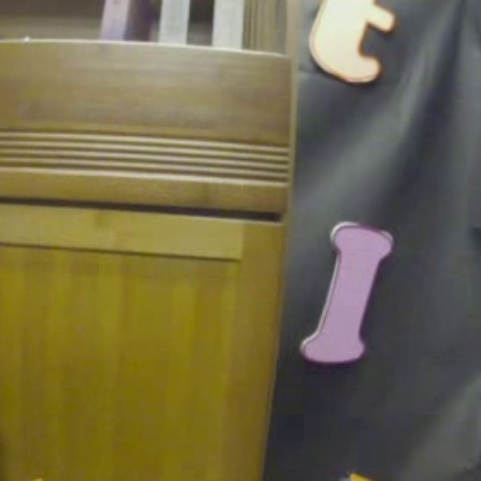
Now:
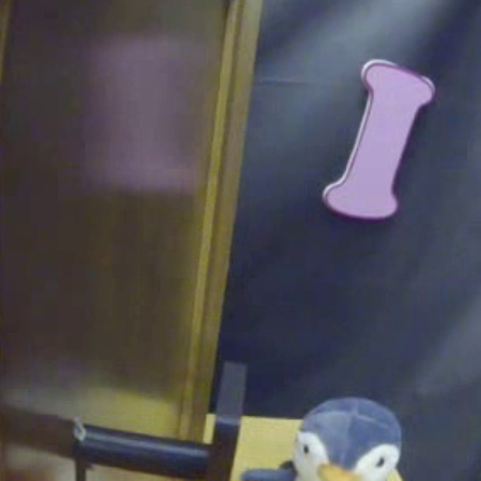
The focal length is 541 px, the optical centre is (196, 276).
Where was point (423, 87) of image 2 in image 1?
[383, 242]
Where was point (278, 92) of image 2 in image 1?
hidden
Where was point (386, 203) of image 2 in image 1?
[354, 348]
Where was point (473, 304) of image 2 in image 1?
[436, 420]
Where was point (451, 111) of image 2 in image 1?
[408, 258]
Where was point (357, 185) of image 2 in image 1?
[329, 336]
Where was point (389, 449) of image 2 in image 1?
out of view
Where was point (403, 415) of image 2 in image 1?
out of view
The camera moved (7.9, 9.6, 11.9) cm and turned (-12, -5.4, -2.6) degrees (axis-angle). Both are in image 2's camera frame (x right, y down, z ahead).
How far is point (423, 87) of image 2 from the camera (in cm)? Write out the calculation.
Same point in image 1: (383, 242)
Lens distortion: too large to triangulate
Estimated depth: about 84.8 cm
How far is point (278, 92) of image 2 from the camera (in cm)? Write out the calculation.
Same point in image 1: hidden, so can't triangulate
Estimated depth: about 84.8 cm
